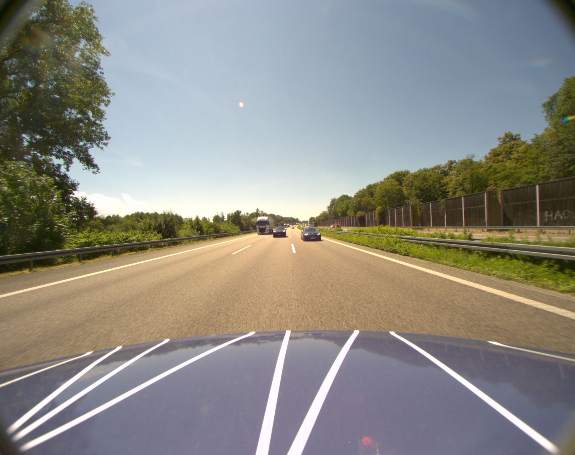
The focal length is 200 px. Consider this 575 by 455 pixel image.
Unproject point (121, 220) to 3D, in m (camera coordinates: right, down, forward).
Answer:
(-15.05, -0.83, 18.14)

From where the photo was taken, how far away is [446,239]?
894 cm

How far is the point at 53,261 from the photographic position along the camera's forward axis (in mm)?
11101

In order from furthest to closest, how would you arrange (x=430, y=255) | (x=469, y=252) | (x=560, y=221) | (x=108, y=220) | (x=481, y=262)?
(x=560, y=221), (x=108, y=220), (x=430, y=255), (x=469, y=252), (x=481, y=262)

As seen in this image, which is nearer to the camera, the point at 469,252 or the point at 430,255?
the point at 469,252

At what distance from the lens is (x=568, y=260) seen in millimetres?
4948

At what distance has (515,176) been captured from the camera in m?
30.5

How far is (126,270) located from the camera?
8468mm

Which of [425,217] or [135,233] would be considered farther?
[425,217]

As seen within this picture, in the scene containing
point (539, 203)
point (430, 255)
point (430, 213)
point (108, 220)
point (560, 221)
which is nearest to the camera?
point (430, 255)

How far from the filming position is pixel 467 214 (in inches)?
1173

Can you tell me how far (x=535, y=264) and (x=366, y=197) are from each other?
7152 centimetres

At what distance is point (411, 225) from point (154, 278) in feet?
155

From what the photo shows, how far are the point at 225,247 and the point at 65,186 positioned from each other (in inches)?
1038

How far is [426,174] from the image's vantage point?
59711 millimetres

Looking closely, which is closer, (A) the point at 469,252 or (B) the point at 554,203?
(A) the point at 469,252

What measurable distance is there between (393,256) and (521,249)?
4.77m

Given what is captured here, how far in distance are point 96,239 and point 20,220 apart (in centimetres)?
329

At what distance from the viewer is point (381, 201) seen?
57.2 m

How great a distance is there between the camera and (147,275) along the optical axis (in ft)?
24.6

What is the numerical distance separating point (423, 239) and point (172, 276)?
11524mm

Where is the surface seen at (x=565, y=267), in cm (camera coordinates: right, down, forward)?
(727, 98, 531)

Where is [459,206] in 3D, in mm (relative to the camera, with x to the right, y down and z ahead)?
(26576, -3671, 31411)
